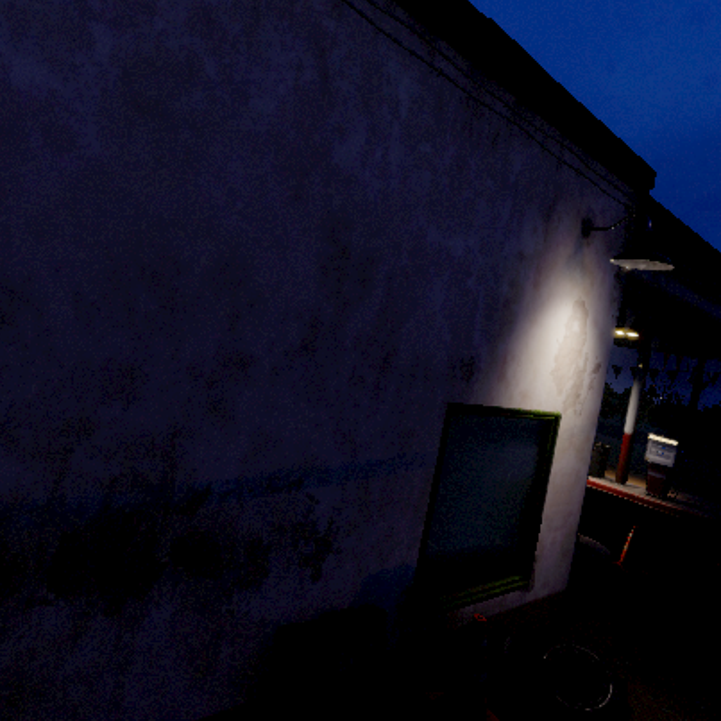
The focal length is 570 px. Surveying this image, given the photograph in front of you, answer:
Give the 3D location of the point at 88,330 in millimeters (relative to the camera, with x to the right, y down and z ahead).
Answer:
(-1123, -127, 2259)

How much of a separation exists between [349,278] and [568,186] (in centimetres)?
262

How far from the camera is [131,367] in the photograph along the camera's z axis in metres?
2.43

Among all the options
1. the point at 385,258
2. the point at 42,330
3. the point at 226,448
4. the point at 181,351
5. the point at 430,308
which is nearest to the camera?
the point at 42,330

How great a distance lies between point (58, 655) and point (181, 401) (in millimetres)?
1172

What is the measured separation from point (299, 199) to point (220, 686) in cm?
260

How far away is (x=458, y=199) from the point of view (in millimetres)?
3874

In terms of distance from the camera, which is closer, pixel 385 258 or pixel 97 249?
pixel 97 249

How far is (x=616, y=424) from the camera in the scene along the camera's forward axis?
36.4m

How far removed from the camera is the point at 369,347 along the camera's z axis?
138 inches

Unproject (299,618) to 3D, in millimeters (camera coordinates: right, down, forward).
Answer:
(-369, 1491, 3487)

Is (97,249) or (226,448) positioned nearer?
(97,249)

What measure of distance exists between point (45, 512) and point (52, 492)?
0.08 metres

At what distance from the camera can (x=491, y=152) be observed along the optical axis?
4.05 metres

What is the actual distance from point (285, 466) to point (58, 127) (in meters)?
2.01

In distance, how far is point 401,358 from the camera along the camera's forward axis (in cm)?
374

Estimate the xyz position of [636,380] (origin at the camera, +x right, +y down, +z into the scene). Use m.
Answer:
(7.36, 0.44, 16.44)

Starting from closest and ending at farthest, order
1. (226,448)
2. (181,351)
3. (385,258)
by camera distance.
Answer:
(181,351)
(226,448)
(385,258)

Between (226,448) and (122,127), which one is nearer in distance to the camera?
(122,127)

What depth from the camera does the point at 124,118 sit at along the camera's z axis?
2.19m

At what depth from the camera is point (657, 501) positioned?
1535cm

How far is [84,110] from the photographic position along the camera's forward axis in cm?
207

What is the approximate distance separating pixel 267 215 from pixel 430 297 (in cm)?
143
